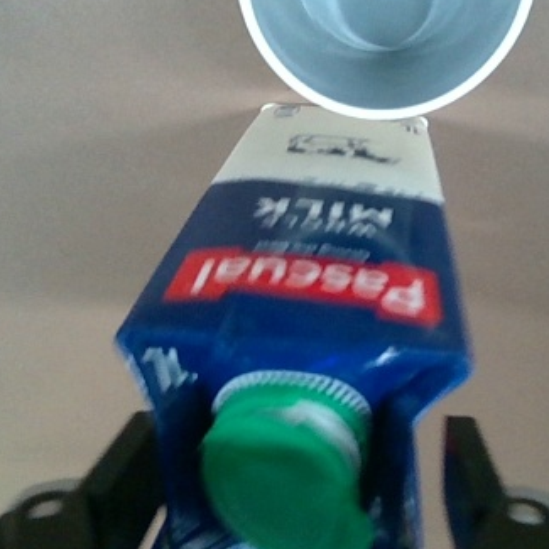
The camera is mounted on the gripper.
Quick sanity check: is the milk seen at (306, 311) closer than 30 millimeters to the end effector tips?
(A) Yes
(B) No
B
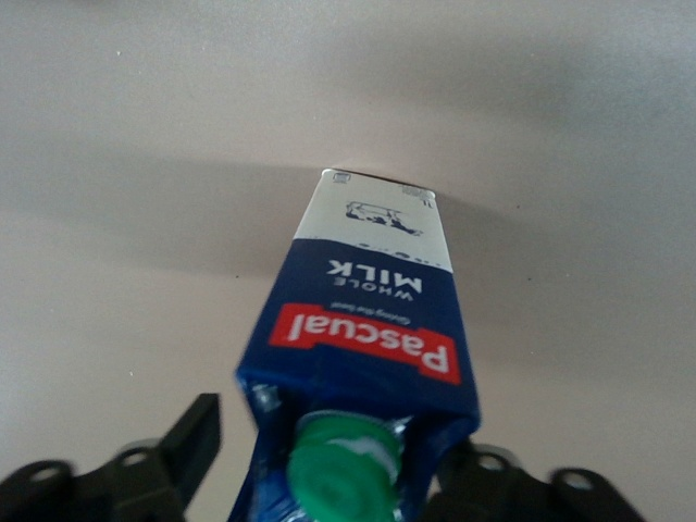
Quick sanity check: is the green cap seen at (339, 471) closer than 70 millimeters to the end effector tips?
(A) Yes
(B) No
A
